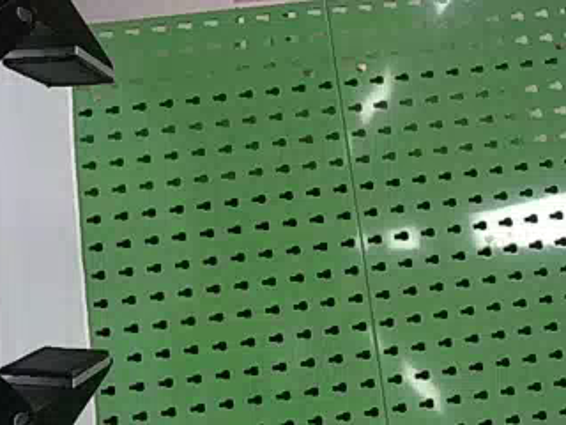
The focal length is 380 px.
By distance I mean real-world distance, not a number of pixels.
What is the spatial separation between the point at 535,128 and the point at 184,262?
2.156 ft

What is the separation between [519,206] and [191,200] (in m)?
0.560

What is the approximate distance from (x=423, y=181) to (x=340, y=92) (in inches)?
8.34

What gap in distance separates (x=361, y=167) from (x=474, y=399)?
1.392 ft

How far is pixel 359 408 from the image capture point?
1.992 feet

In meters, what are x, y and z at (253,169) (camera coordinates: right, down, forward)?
(-0.049, -0.073, 0.648)

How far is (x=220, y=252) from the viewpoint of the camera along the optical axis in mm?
632

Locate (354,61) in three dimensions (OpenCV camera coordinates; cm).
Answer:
(12.7, -26.8, 67.4)

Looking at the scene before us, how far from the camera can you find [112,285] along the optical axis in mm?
626

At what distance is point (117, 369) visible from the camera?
0.611 m

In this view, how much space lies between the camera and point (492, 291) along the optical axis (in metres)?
0.631

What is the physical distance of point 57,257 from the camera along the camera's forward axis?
56.6cm

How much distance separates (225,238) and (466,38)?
55.9 centimetres

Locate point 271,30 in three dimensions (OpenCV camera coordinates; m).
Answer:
(-0.020, -0.323, 0.679)

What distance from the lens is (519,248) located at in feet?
2.095

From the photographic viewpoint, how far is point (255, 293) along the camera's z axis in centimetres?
62.5

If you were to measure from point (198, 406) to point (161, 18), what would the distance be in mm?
671

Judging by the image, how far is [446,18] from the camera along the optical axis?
27.01 inches
